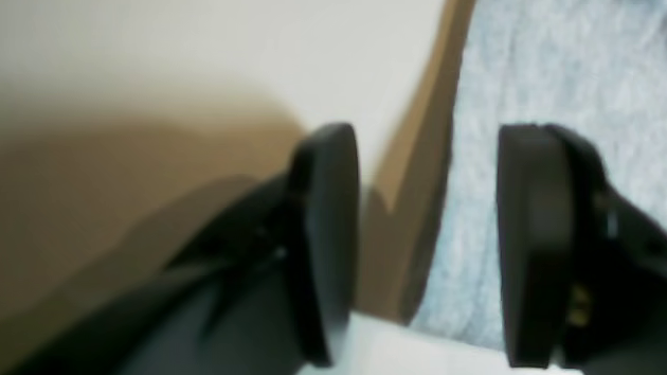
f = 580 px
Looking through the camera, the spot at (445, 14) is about 16.4 centimeters away.
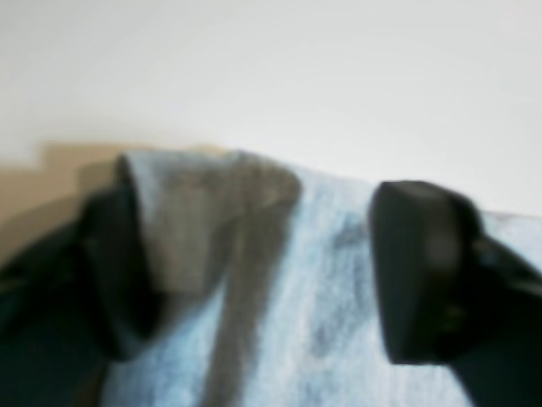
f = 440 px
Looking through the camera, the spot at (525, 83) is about 15.7 centimeters away.
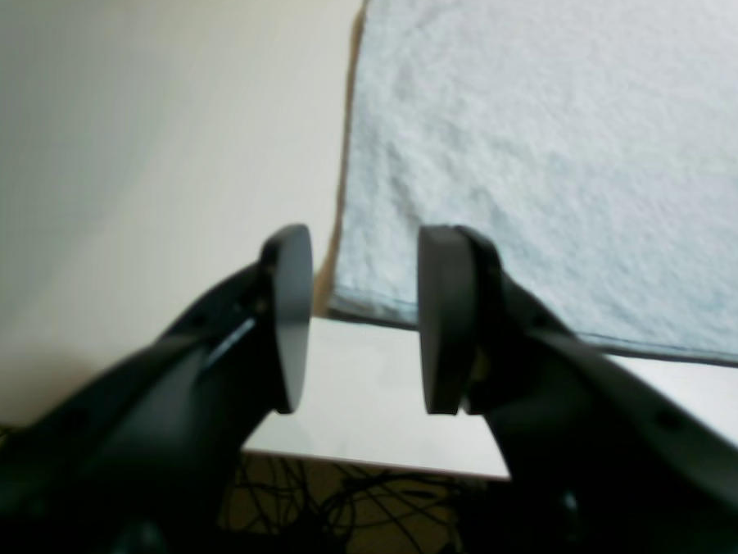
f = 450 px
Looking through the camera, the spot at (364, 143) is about 25.1 centimeters away.
